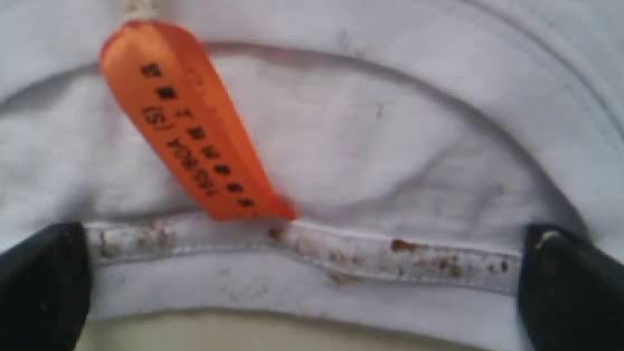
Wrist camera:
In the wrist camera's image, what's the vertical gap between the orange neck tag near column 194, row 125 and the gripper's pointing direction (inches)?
up 1.4
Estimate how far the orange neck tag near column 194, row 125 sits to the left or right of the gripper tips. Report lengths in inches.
left 0.8
